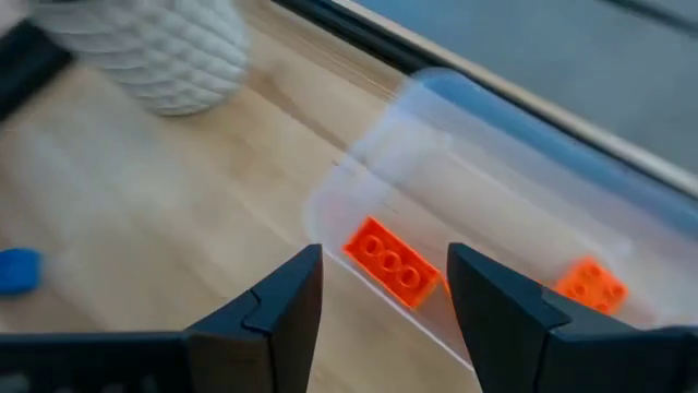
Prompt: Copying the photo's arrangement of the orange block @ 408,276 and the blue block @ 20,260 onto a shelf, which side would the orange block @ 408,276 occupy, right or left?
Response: Right

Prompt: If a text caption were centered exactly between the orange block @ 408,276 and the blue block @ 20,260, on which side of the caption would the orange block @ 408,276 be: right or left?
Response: Right

